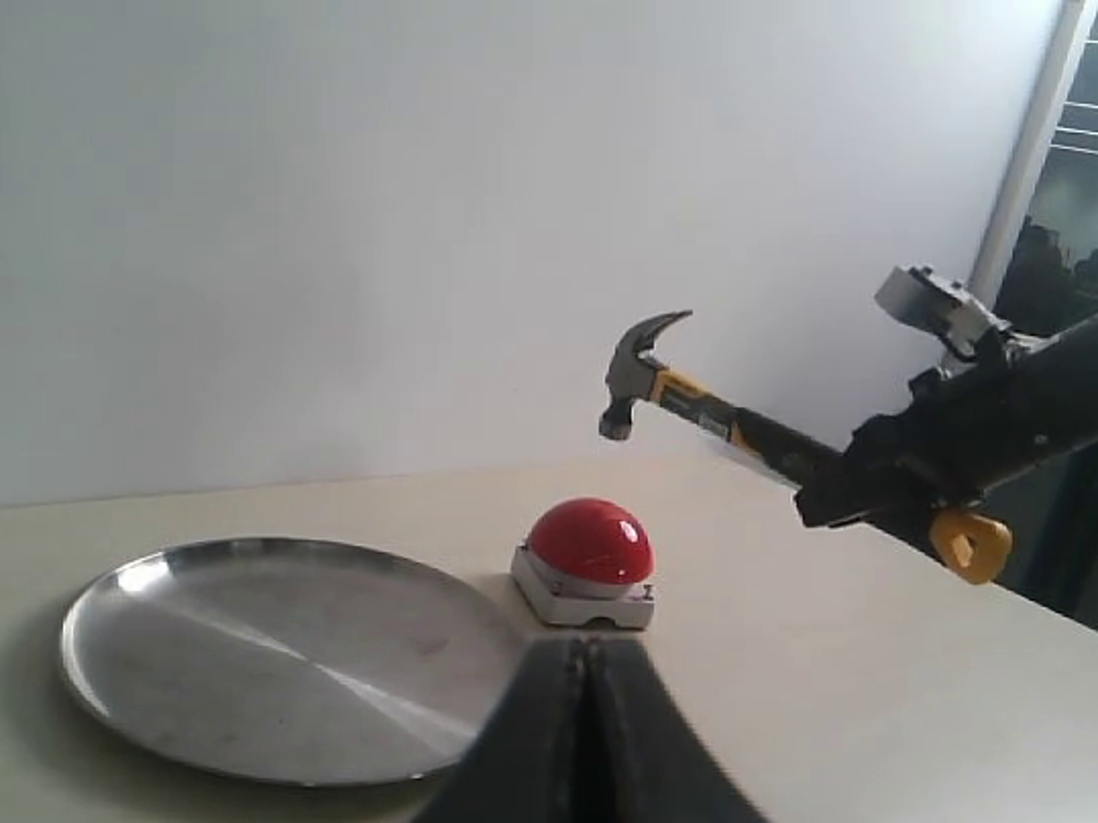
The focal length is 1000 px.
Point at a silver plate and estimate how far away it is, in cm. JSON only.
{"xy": [267, 661], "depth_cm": 56.4}
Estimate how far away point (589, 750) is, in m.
0.10
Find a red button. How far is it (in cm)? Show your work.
Location: (593, 540)
Opposite edges: (528, 541), (648, 541)
Apparent size = 648 - 528 = 120 px
Real size ≈ 8.5 cm
Distance from the camera = focal length × real size / apparent size = 1000 × 8.5 / 120 = 70.8 cm
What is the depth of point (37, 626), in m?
0.55
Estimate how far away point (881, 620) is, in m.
0.83
